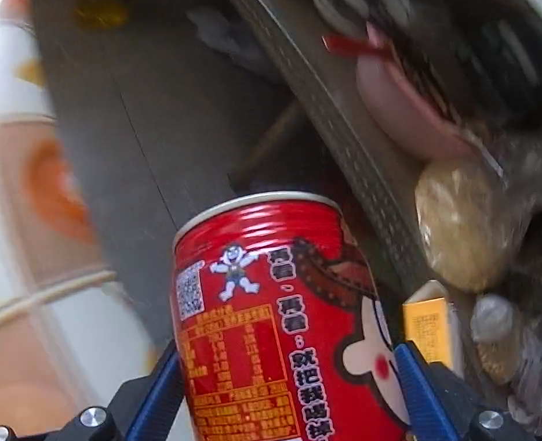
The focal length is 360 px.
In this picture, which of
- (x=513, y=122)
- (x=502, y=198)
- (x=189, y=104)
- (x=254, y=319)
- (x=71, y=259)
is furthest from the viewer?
(x=189, y=104)

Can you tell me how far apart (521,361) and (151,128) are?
84.1cm

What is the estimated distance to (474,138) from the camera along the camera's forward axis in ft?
1.399

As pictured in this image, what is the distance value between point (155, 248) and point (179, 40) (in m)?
0.620

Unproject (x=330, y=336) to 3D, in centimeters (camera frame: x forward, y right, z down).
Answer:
(8.4, 1.5, 2.9)

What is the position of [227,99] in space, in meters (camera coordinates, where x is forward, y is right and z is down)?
(0.894, -0.115, -0.317)

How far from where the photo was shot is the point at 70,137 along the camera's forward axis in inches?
25.53

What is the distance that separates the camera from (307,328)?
84 mm

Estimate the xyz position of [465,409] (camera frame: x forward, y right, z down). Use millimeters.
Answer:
(69, 48, 46)

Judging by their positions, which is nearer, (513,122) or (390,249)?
(390,249)

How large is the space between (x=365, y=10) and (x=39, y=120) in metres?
0.527

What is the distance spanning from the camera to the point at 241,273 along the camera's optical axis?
0.299 ft

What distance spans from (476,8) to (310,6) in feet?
1.163

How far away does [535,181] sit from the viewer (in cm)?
40.0

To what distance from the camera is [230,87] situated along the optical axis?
36.07 inches

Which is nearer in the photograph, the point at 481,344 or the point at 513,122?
the point at 481,344

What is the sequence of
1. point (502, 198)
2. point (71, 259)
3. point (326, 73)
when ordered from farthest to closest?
point (326, 73), point (502, 198), point (71, 259)

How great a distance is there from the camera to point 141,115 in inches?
29.64

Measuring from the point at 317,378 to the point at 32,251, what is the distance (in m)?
0.136

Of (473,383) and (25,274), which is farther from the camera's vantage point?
(473,383)

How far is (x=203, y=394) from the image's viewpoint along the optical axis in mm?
86

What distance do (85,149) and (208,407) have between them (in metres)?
0.707

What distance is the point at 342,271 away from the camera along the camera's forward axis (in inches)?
3.75
